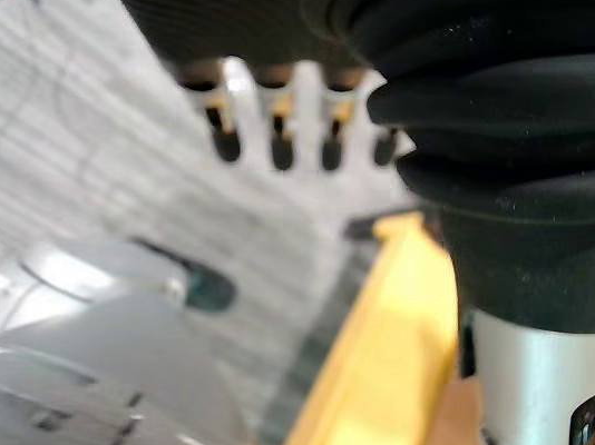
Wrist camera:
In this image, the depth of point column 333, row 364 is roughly 44.2 cm.
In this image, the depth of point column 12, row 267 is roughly 19.1 cm.
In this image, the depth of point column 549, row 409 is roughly 6.7 cm.
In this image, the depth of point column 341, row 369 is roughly 41.9 cm.
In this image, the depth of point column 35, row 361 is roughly 8.3 cm.
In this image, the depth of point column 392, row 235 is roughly 51.1 cm.
